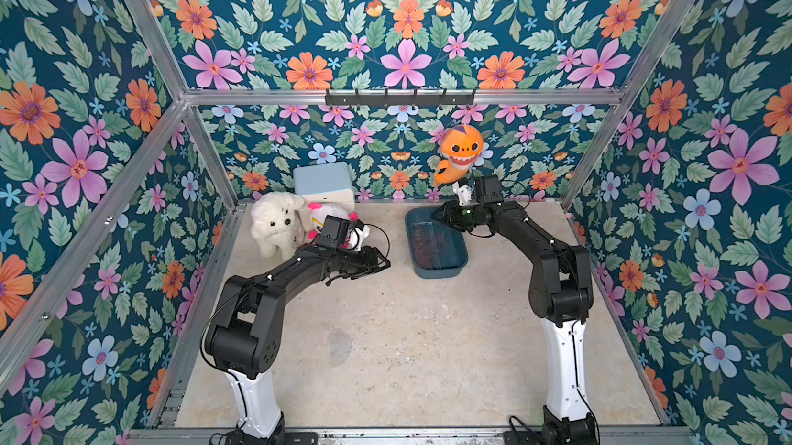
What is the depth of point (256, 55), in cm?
87.5
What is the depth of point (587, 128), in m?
1.052
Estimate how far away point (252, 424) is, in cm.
61.2
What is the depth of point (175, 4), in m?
0.793
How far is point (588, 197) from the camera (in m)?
1.150
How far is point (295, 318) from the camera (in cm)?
95.8
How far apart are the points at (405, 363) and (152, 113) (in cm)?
87.9
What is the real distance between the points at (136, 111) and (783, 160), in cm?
127.7
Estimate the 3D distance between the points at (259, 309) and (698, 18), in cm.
106.5
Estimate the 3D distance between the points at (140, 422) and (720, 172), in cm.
137.7
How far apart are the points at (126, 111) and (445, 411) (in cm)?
99.0
